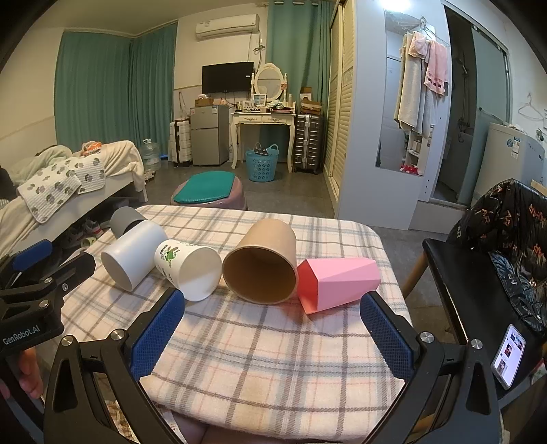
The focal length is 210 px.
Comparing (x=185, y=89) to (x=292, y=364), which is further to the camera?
(x=185, y=89)

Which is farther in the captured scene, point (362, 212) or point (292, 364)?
point (362, 212)

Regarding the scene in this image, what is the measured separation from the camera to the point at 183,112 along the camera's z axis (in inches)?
102.31

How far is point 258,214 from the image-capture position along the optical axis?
0.448 m

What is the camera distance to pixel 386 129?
1.089 meters

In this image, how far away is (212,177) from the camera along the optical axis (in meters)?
0.788

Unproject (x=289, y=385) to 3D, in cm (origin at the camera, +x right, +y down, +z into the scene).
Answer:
(1.5, 15.0, 16.3)

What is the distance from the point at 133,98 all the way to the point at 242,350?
4.068m

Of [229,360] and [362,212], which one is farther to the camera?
[362,212]

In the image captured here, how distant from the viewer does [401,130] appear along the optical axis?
1.072 metres

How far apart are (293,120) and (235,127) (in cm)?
69.0

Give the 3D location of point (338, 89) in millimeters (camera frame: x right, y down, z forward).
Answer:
(615, -1325, 1599)

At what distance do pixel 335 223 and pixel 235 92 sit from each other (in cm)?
275.3

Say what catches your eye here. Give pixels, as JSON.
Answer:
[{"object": "black chair", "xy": [479, 290]}, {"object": "phone", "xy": [509, 355]}]

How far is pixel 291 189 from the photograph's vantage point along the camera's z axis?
199.9 centimetres

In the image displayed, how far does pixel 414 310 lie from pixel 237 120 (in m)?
2.453

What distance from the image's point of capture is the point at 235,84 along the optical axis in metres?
2.275

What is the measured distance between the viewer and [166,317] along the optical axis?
8.5cm
